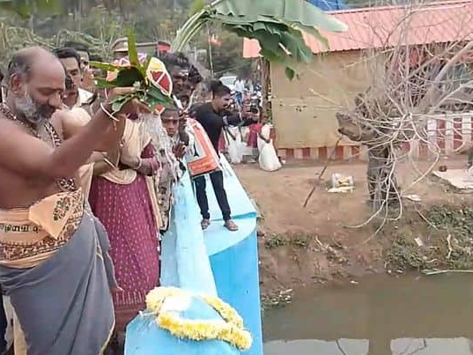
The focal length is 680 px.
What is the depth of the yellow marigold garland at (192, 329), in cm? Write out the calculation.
Endpoints: (146, 308), (251, 333)
True size ≈ 24.5 cm
Size in pixels = √((251 − 146)² + (333 − 308)²) = 108 px
Depth = focal length × true size / size in pixels = 680 × 24.5 / 108 = 154.3 cm
